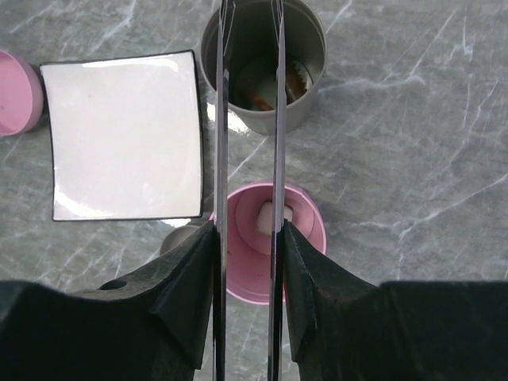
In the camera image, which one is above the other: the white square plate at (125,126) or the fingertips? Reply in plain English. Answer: The white square plate at (125,126) appears above the fingertips in the camera image.
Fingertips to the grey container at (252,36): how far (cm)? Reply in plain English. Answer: That's about 25.6 cm.
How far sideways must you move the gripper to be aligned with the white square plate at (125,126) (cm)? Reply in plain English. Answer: My estimate is 17.8 cm left.
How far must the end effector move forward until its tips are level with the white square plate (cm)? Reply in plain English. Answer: 25.1 cm in the pointing direction.
